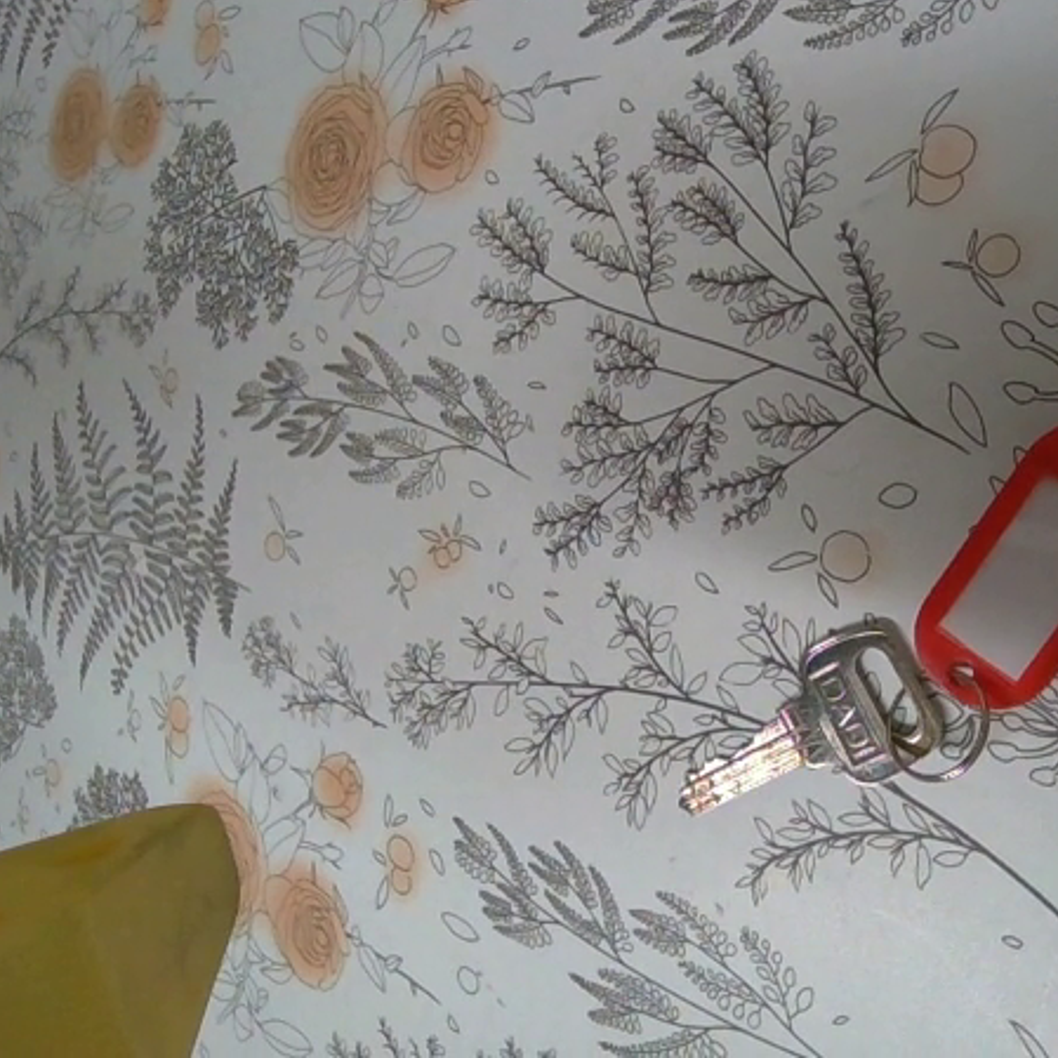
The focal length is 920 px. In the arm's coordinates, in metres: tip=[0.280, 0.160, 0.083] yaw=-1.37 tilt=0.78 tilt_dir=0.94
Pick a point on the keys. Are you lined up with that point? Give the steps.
Keys: pixel (865, 719)
Spot straight below the gripper: (887, 741)
Offset right in the picture ≈ -0.004 m
Offset up in the picture ≈ 0.003 m
Picture right, in the arm's axes = (cos(yaw), sin(yaw)) = (cos(-1.37), sin(-1.37)) = (0.199, -0.980)
Picture up, in the arm's axes = (-sin(yaw), cos(yaw)) = (0.980, 0.199)
Move = offset right × picture right + offset up × picture up = -0.004 × (0.199, -0.980) + 0.003 × (0.980, 0.199) = (0.002, 0.005) m
Target = tip + move = (0.280, 0.160) + (0.002, 0.005) = (0.282, 0.165) m
Distance to move = √(0.002² + 0.005²) = 0.005 m
Lined up (within 0.02 m)? 0.005 < 0.02, so yes
